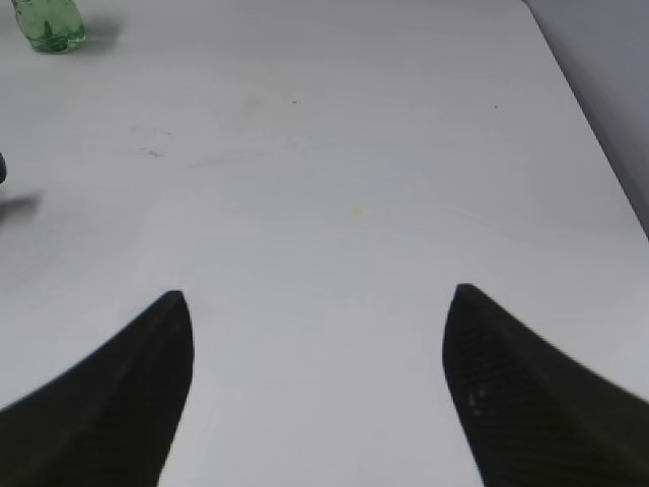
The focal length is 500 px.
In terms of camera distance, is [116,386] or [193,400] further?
[193,400]

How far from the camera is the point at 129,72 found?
49.9cm

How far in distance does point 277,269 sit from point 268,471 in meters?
0.134

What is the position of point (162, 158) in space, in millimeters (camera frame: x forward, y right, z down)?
(429, -141, -57)

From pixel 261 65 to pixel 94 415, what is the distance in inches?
19.00

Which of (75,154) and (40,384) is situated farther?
(75,154)

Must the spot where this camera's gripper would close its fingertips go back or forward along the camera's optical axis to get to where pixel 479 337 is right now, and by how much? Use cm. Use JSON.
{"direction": "back", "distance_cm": 2.1}

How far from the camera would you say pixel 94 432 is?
71mm

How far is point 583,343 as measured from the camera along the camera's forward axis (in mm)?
339

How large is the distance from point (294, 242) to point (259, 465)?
156 mm

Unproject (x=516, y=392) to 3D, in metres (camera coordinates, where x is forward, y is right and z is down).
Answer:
(0.085, 0.032, 0.028)

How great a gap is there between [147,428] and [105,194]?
13.68 inches

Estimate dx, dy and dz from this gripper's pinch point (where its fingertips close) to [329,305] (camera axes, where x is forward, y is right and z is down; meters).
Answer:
(0.227, 0.003, 0.031)

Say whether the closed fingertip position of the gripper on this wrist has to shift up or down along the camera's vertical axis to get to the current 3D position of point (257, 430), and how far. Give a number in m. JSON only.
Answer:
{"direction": "down", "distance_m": 0.097}

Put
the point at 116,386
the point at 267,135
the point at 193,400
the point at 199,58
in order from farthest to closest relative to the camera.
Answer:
the point at 199,58
the point at 267,135
the point at 193,400
the point at 116,386

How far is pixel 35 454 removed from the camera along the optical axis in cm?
6.1

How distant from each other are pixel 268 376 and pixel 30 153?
0.287 metres

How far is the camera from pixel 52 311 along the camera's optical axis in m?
0.338

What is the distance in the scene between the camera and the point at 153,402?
0.312ft

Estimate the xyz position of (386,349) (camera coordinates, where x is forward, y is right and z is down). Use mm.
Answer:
(331, 40, 83)

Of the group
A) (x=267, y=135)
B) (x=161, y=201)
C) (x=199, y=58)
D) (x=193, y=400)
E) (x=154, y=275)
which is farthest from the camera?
(x=199, y=58)

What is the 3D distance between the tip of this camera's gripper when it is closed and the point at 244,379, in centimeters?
21.3

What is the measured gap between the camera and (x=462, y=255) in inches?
14.93

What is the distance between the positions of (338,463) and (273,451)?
1.49 inches

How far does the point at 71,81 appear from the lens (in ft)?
1.596

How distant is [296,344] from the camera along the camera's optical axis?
330 millimetres
